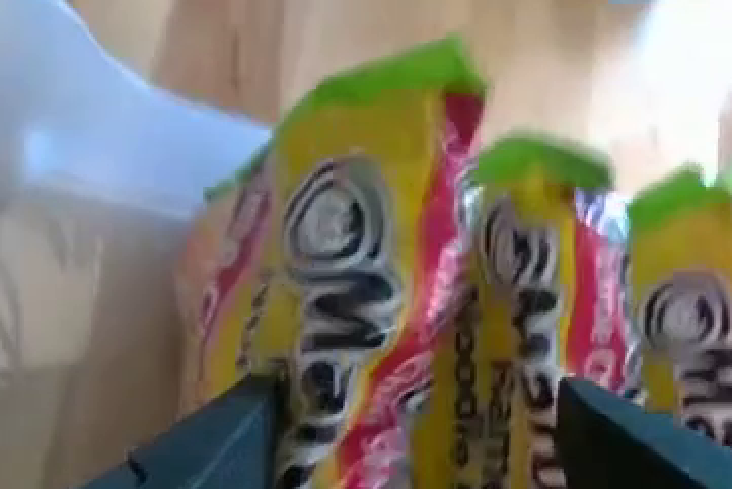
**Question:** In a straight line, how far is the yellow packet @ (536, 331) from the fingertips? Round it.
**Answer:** Roughly 1 in

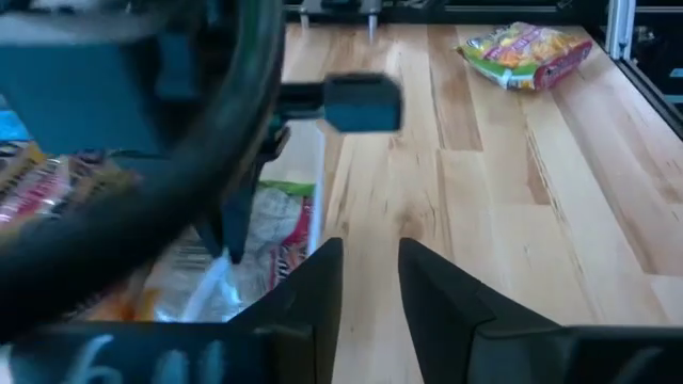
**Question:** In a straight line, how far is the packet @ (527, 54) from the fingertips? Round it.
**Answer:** Roughly 15 in

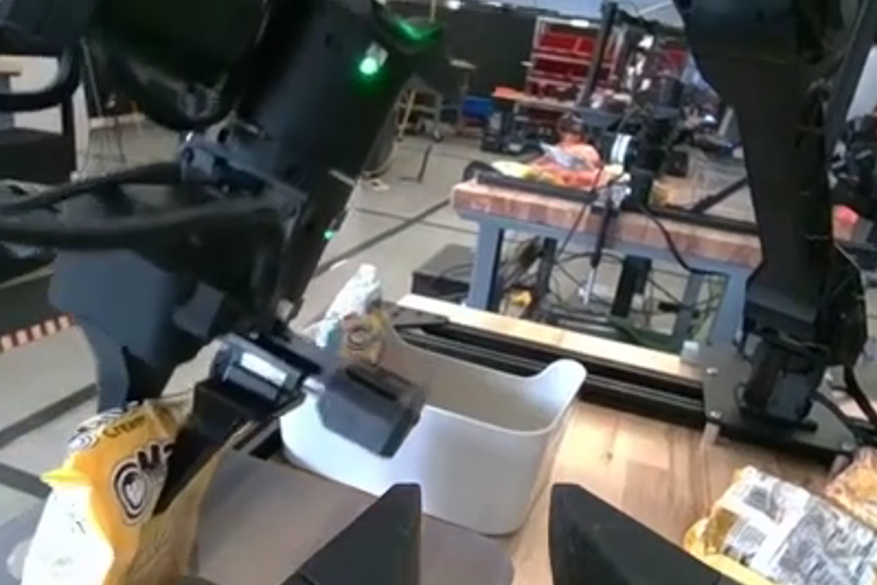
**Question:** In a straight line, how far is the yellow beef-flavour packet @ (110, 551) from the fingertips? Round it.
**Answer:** Roughly 8 in

